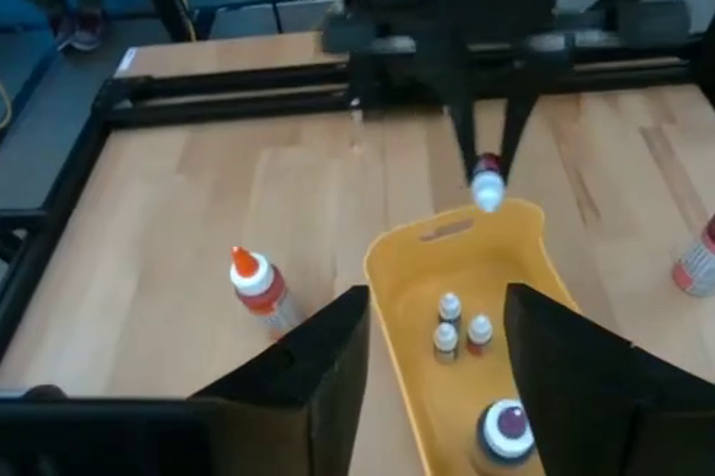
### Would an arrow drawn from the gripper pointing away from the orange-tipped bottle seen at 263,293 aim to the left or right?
Right.

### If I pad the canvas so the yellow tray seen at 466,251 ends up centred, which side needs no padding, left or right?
Left.

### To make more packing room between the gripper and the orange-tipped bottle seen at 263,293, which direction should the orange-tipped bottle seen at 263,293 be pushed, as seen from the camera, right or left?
Left.

